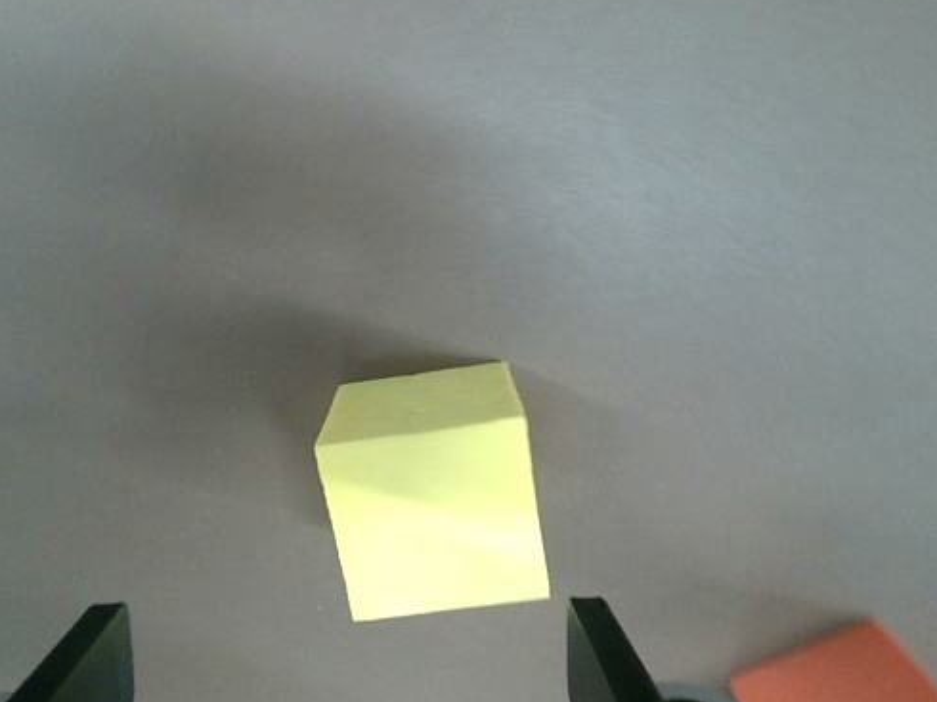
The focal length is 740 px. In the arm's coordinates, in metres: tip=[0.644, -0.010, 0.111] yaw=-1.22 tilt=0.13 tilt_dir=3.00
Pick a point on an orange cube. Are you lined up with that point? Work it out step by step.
Orange cube: pixel (846, 695)
Going straight down, the gripper lands at: (372, 501)
Offset right in the picture ≈ 0.165 m
Offset up in the picture ≈ -0.087 m
Picture right, in the arm's axes = (cos(yaw), sin(yaw)) = (cos(-1.22), sin(-1.22)) = (0.344, -0.939)
Picture up, in the arm's axes = (-sin(yaw), cos(yaw)) = (0.939, 0.344)
Move = offset right × picture right + offset up × picture up = 0.165 × (0.344, -0.939) + (-0.087) × (0.939, 0.344) = (-0.025, -0.185) m
Goal = tip + move = (0.644, -0.010) + (-0.025, -0.185) = (0.619, -0.195) m
Length of the move = √((-0.025)² + (-0.185)²) = 0.187 m
Lined up (within 0.02 m)? 0.187 ≥ 0.02, so no
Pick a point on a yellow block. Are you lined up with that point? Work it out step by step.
Yellow block: pixel (435, 492)
Going straight down, the gripper lands at: (372, 501)
Offset right in the picture ≈ 0.018 m
Offset up in the picture ≈ 0.004 m
Picture right, in the arm's axes = (cos(yaw), sin(yaw)) = (cos(-1.22), sin(-1.22)) = (0.344, -0.939)
Picture up, in the arm's axes = (-sin(yaw), cos(yaw)) = (0.939, 0.344)
Move = offset right × picture right + offset up × picture up = 0.018 × (0.344, -0.939) + 0.004 × (0.939, 0.344) = (0.010, -0.016) m
Goal = tip + move = (0.644, -0.010) + (0.010, -0.016) = (0.654, -0.026) m
Length of the move = √(0.010² + (-0.016)²) = 0.019 m
Lined up (within 0.02 m)? 0.019 < 0.02, so yes
